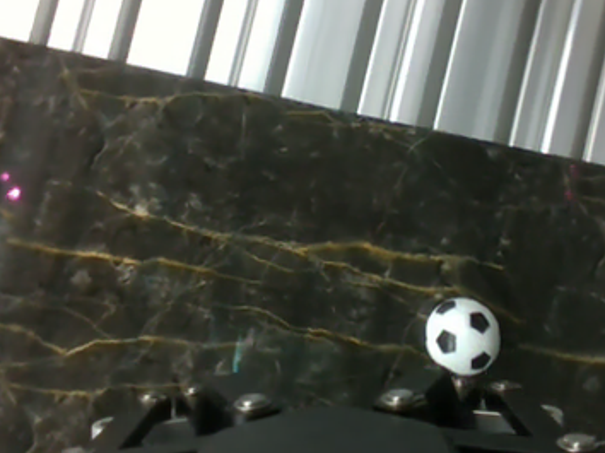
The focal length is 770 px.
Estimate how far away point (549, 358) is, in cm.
38.5
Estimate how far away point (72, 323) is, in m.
0.377
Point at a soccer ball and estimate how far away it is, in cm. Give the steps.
Location: (462, 325)
Edges: (426, 336), (499, 336)
Apparent size = 499 - 426 = 73 px
Physical size: about 3.4 cm
Distance from the camera = focal length * physical size / apparent size = 770 * 3.4 / 73 = 35.9 cm
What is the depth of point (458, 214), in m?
0.389
